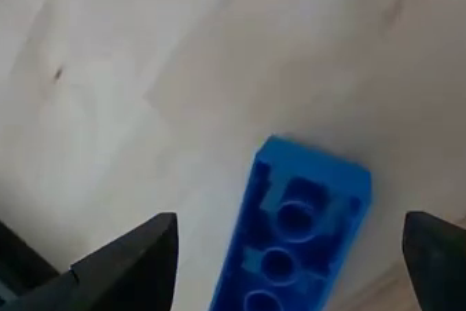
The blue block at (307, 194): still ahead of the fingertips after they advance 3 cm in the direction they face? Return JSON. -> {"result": false}
